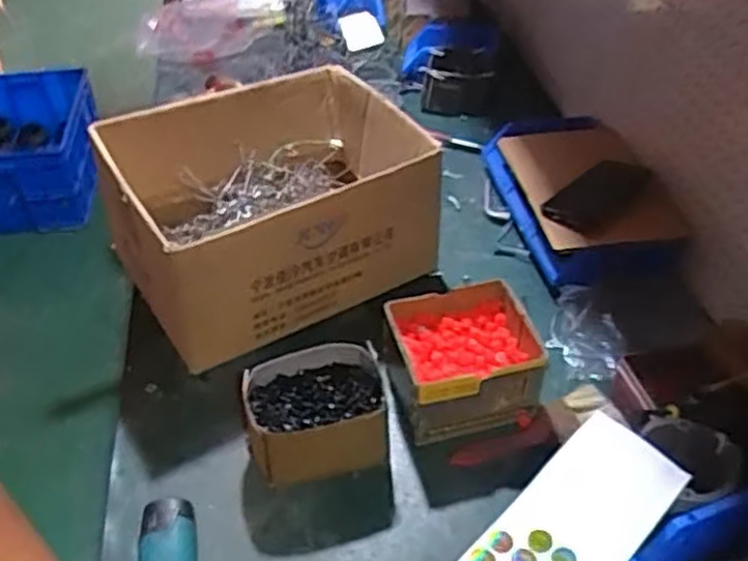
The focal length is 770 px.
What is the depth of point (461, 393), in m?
0.83
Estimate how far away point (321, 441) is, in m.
0.79
